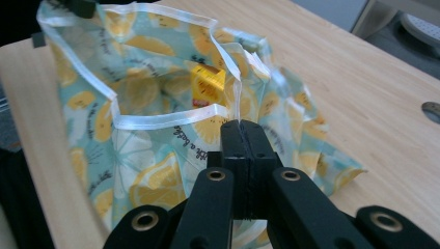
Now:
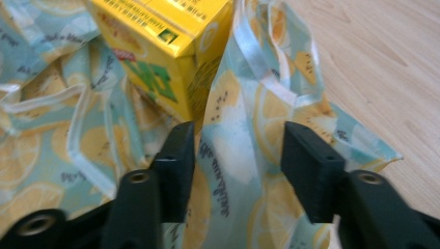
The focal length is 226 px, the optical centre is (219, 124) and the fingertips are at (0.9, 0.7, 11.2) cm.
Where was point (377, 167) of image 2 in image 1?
[351, 175]
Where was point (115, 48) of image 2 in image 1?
[196, 98]
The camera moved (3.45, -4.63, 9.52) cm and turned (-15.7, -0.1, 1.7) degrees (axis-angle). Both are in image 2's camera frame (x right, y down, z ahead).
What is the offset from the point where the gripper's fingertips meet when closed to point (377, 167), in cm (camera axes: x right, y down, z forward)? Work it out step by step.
In image 1: (351, 175)
Lens distortion: small
With the camera's turn undone = (351, 175) rotated by (15.7, 0.1, -1.7) degrees = (349, 108)
Shift in y = 108 - 167 = -59 px
Pixels from centre = 108 - 124 = -16 px
Depth = (focal length × move down - pixels from centre × move ahead) / shift = (226 × (-4.63) - (-16) × 9.52) / (-59) = (-1046.38 - (-152.32)) / (-59) = -894.06 / (-59) = 15.2 cm
Right of the camera = (x - centre x) × depth / focal length = (377 - 219) × 15.2 / 226 = 10.6 cm
Down from the camera = (y - centre y) × depth / focal length = (167 - 124) × 15.2 / 226 = 2.9 cm
Offset = (right, down, depth) - fingertips = (10.6, 2.9, 15.2) - (0.9, 0.7, 11.2) = (9.7, 2.2, 4.0) cm
If I closed now, would that point be between the fingertips? no
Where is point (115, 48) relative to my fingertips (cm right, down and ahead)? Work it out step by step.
In image 1: (196, 98)
Lens distortion: small
With the camera's turn undone = (196, 98) rotated by (15.7, 0.1, -1.7) degrees = (193, 32)
Shift in x = 193 - 115 = 78 px
Pixels from centre = 193 - 219 = -26 px
Depth = (focal length × move right - pixels from centre × move ahead) / shift = (226 × 3.45 - (-26) × 9.52) / 78 = (779.7 - (-247.52)) / 78 = 1027.22 / 78 = 13.2 cm
Right of the camera = (x - centre x) × depth / focal length = (115 - 219) × 13.2 / 226 = -6.1 cm
Down from the camera = (y - centre y) × depth / focal length = (48 - 124) × 13.2 / 226 = -4.4 cm
Offset = (right, down, depth) - fingertips = (-6.1, -4.4, 13.2) - (0.9, 0.7, 11.2) = (-7.0, -5.1, 2.0) cm
If I closed now, would that point be between the fingertips? no
